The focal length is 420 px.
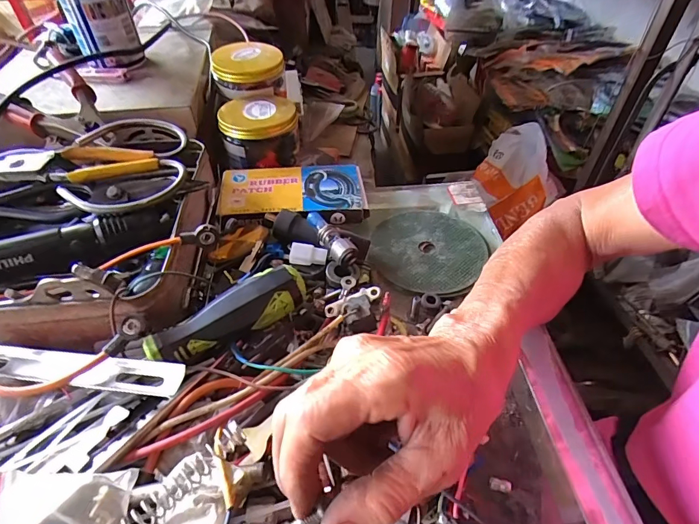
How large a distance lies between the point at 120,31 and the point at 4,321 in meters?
0.37

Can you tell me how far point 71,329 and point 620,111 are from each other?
3.390 feet

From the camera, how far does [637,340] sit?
36.09 inches

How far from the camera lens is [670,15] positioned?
766mm

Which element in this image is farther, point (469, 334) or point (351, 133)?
point (351, 133)

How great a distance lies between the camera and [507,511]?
0.24 meters

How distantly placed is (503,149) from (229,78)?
3.068 ft

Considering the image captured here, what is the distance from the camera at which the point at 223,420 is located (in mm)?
238

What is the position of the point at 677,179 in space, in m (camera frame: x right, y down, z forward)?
(0.192, -0.048, 0.245)

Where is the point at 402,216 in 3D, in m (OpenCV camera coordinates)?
(0.051, -0.044, 0.408)

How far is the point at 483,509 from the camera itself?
0.774ft

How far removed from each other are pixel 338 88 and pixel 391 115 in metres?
1.67

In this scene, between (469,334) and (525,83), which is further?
(525,83)

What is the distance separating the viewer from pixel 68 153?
13.35 inches

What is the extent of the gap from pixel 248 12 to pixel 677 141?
0.78m

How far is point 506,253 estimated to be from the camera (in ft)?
1.03

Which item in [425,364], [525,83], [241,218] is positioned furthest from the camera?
[525,83]

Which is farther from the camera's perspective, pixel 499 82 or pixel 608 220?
pixel 499 82

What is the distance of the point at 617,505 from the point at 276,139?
41.2cm

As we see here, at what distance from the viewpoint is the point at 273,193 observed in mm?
409

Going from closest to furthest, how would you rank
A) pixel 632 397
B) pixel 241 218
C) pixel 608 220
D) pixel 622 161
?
pixel 608 220
pixel 241 218
pixel 622 161
pixel 632 397

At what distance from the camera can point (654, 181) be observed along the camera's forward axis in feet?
0.84

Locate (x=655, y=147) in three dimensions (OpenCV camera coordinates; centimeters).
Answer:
(19.0, -7.1, 25.9)
